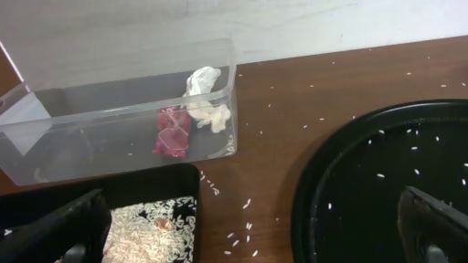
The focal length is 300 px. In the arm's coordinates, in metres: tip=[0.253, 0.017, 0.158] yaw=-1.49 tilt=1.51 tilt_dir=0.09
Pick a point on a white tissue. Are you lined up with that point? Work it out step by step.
White tissue: at (207, 115)
Where the gripper would land if lowered vertically: below the picture
Error right in the picture: about -0.068 m
Error up in the picture: about 0.211 m
Picture right, in the arm's axes = (cos(yaw), sin(yaw)) = (cos(-1.49), sin(-1.49)) = (0.081, -0.997)
Picture up, in the arm's axes = (-sin(yaw), cos(yaw)) = (0.997, 0.081)
Move = error right * picture right + error up * picture up = -0.068 * (0.081, -0.997) + 0.211 * (0.997, 0.081) = (0.205, 0.085) m
Goal = tip + move = (0.253, 0.017) + (0.205, 0.085) = (0.458, 0.102) m
Length of the move = sqrt(0.205^2 + 0.085^2) = 0.222 m
Lined up (within 0.02 m)? 0.222 >= 0.02, so no
